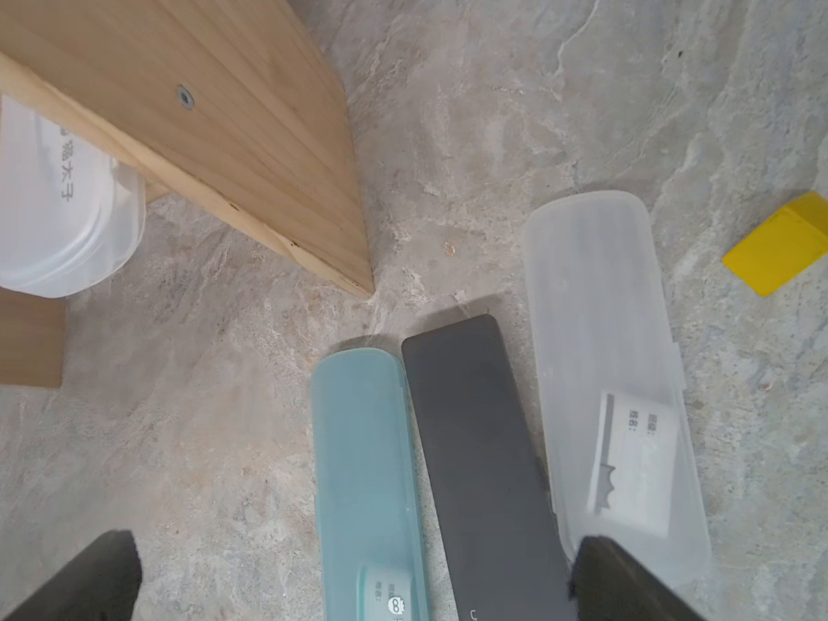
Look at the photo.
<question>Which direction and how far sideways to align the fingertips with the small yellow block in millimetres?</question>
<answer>right 239</answer>
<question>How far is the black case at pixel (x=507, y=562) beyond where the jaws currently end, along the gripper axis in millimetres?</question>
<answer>120</answer>
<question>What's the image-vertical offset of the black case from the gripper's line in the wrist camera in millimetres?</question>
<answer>down 174</answer>
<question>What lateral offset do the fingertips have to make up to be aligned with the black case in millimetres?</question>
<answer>right 93</answer>
